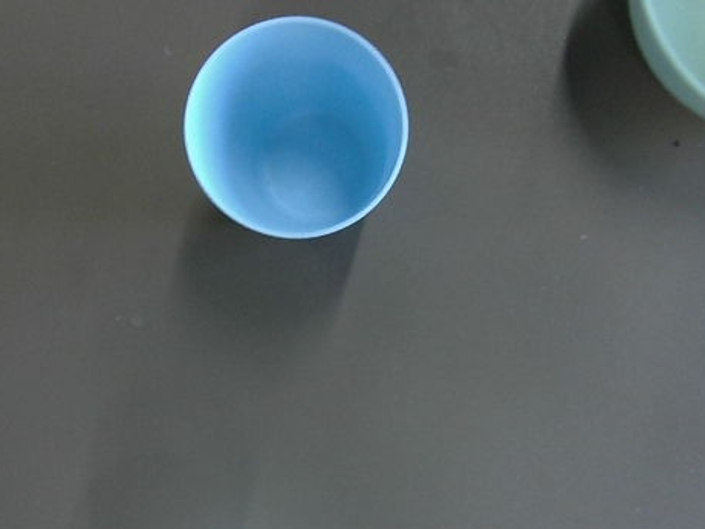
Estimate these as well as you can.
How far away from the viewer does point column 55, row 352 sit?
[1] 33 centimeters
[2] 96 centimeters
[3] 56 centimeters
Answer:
[1]
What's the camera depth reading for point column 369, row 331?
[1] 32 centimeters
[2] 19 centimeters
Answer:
[1]
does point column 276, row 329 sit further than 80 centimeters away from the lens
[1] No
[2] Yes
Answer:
[1]
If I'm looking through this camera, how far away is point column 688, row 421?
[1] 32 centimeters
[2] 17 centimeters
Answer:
[1]
